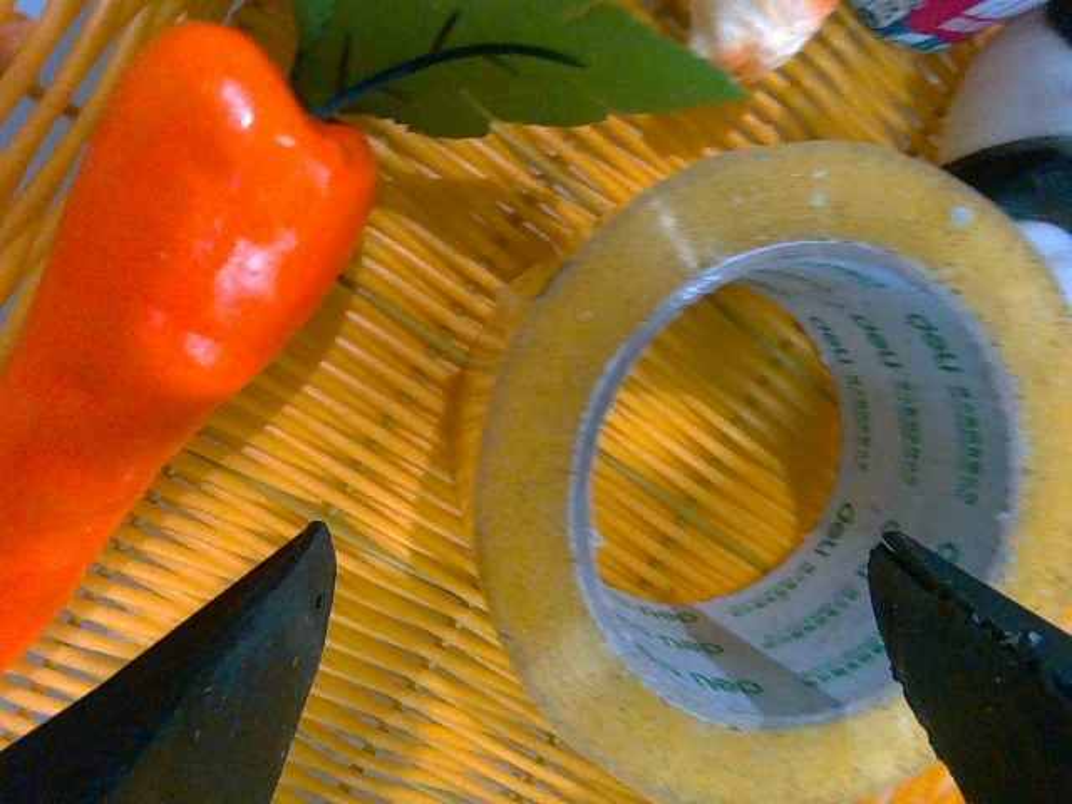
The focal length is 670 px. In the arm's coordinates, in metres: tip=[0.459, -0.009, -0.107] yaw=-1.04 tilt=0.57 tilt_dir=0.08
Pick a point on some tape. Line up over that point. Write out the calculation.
Tape: at (754, 694)
Where the gripper would land: (593, 552)
Error right in the image ≈ 0.033 m
Error up in the image ≈ -0.029 m
Image right, in the arm's axes = (cos(yaw), sin(yaw)) = (cos(-1.04), sin(-1.04)) = (0.506, -0.862)
Image up, in the arm's axes = (-sin(yaw), cos(yaw)) = (0.862, 0.506)
Move = error right × image right + error up × image up = 0.033 × (0.506, -0.862) + (-0.029) × (0.862, 0.506) = (-0.008, -0.043) m
New position = tip + move = (0.459, -0.009) + (-0.008, -0.043) = (0.451, -0.052) m
Length of the move = √((-0.008)² + (-0.043)²) = 0.044 m
Lined up before moving (within 0.02 m)? 0.044 ≥ 0.02, so no
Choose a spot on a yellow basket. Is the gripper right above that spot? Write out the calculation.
Yellow basket: at (340, 434)
Where the gripper would land: (593, 552)
Error right in the image ≈ -0.037 m
Error up in the image ≈ 0.015 m
Image right, in the arm's axes = (cos(yaw), sin(yaw)) = (cos(-1.04), sin(-1.04)) = (0.506, -0.862)
Image up, in the arm's axes = (-sin(yaw), cos(yaw)) = (0.862, 0.506)
Move = error right × image right + error up × image up = -0.037 × (0.506, -0.862) + 0.015 × (0.862, 0.506) = (-0.006, 0.039) m
New position = tip + move = (0.459, -0.009) + (-0.006, 0.039) = (0.453, 0.030) m
Length of the move = √((-0.006)² + 0.039²) = 0.039 m
Lined up (within 0.02 m)? 0.039 ≥ 0.02, so no
